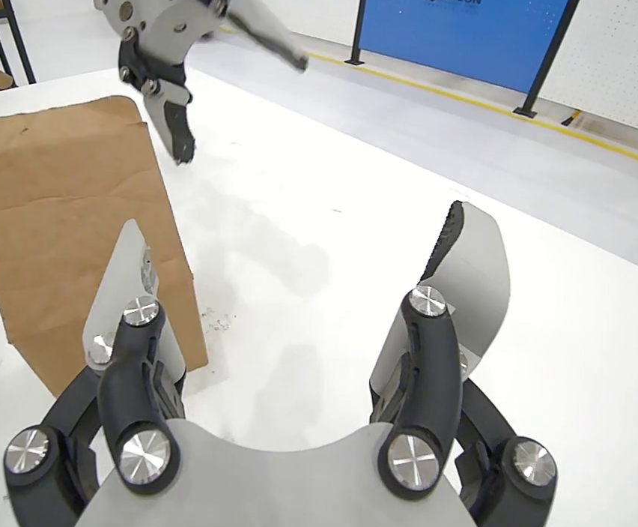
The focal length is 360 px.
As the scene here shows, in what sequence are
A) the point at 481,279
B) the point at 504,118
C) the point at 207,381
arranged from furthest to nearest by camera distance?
the point at 504,118, the point at 207,381, the point at 481,279

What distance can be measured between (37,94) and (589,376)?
74.3 cm

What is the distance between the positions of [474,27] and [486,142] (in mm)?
981

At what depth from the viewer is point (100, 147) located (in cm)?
15.0

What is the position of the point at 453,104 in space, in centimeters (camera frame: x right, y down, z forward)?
(89.6, -106.9, 239.3)

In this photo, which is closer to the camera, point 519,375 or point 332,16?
point 519,375

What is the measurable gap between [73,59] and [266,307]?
2860 millimetres

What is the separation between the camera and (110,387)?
0.238 ft

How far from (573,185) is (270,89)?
1849 millimetres

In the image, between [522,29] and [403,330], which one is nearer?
[403,330]

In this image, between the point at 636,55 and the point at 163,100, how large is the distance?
2.83 meters

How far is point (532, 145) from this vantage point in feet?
6.78

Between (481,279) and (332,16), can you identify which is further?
(332,16)

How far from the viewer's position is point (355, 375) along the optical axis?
0.794 ft

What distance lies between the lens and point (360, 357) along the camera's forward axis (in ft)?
0.82

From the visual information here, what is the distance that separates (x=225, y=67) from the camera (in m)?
2.45

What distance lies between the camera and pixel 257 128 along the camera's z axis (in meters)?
0.47

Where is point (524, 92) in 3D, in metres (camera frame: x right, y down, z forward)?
(1.426, -1.174, 2.427)

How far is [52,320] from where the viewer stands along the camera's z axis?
159 millimetres

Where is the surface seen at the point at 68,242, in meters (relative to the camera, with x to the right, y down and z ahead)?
(-0.116, -0.008, 0.153)

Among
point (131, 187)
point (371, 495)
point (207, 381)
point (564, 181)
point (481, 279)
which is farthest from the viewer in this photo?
point (564, 181)

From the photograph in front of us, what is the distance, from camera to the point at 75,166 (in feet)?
0.48
